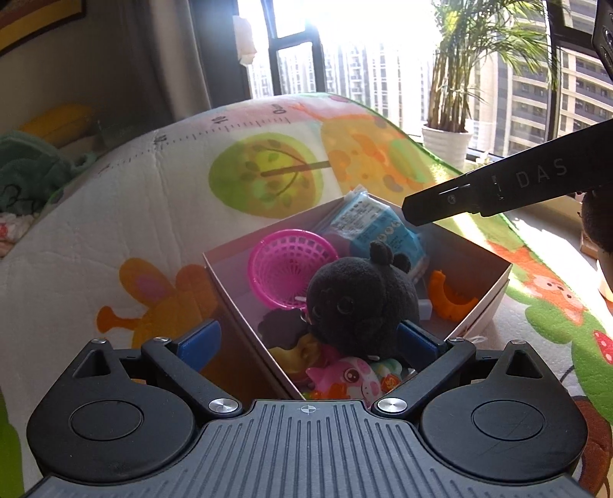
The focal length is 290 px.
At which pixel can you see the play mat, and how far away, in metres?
(153, 214), 0.298 metres

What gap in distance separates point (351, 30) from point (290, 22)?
0.70 meters

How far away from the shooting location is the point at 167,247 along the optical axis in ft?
0.97

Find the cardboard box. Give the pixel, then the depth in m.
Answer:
[479, 309], 0.171 m

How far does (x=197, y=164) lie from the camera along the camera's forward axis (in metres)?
0.34

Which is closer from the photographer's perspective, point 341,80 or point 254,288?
point 254,288

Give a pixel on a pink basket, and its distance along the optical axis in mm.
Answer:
(287, 268), 248 mm

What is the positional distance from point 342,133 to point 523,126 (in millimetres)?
1678

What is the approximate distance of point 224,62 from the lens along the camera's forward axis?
76.9 cm

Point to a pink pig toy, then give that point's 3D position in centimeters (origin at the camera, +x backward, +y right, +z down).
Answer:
(348,379), at (-15.9, 2.5, 7.6)

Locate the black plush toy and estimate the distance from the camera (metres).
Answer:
[360, 302], 0.165 metres

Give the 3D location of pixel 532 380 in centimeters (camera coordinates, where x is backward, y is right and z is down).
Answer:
(-5.6, 6.4, 3.6)

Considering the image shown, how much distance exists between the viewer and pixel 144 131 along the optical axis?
0.68 metres

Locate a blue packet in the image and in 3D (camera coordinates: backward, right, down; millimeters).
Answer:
[379, 226], at (-256, 66, -24)

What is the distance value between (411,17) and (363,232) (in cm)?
221.7

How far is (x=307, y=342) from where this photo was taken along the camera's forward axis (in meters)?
0.19

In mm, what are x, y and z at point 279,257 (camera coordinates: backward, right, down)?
(-250, -24, 4)

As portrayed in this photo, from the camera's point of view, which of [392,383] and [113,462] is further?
[392,383]

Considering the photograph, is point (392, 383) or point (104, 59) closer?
point (392, 383)

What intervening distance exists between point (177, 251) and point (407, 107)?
2.24m

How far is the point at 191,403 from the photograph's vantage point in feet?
0.21

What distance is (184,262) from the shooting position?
302mm

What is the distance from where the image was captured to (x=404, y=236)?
0.24 metres
